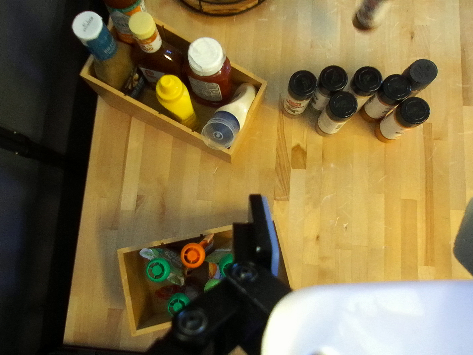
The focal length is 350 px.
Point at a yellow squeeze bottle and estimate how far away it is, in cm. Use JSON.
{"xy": [173, 96], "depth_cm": 52.3}
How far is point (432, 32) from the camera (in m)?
0.670
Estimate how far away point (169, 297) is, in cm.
49.7
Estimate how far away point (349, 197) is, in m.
0.627
